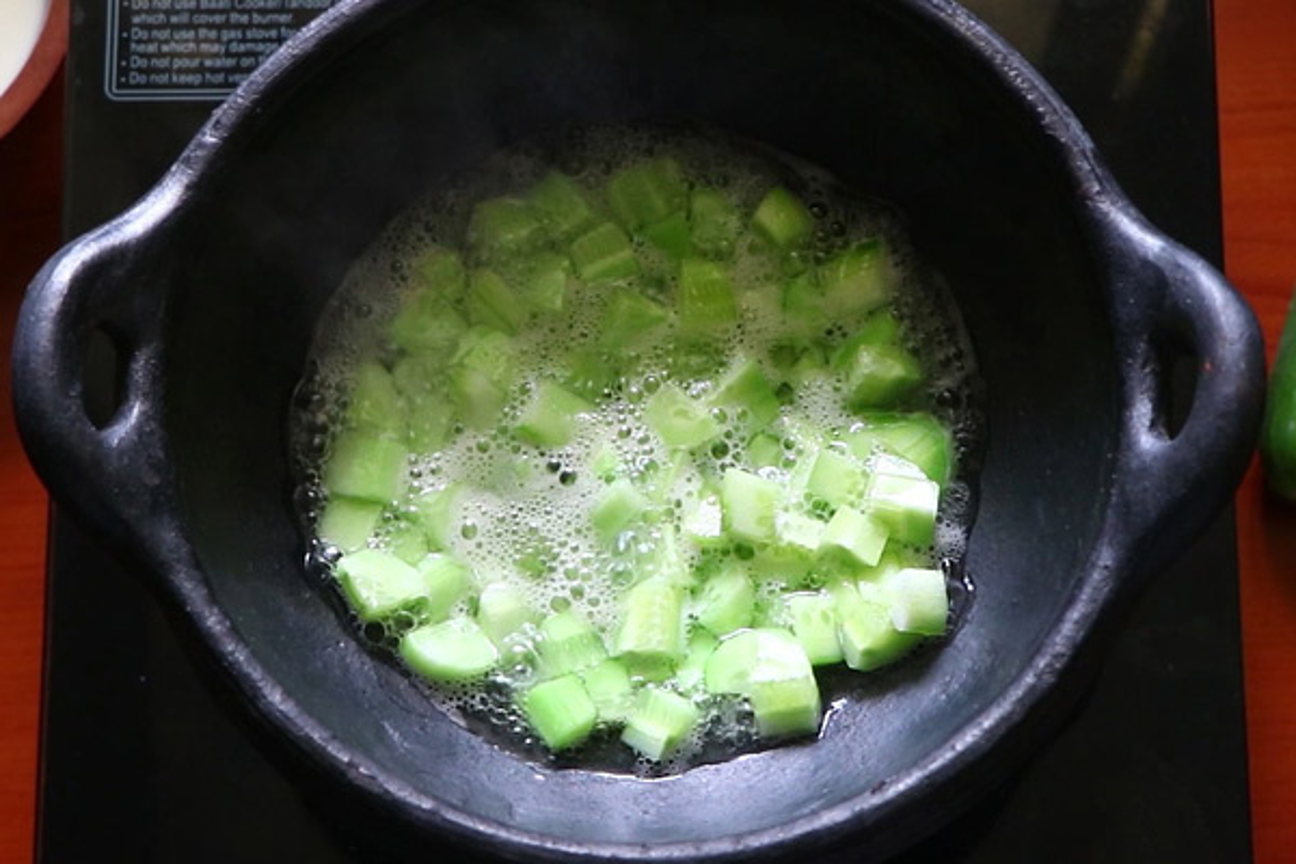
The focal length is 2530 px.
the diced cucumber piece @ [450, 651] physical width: 15 mm.
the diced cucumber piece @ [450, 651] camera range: 607 mm.
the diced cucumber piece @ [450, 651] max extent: 23 mm.
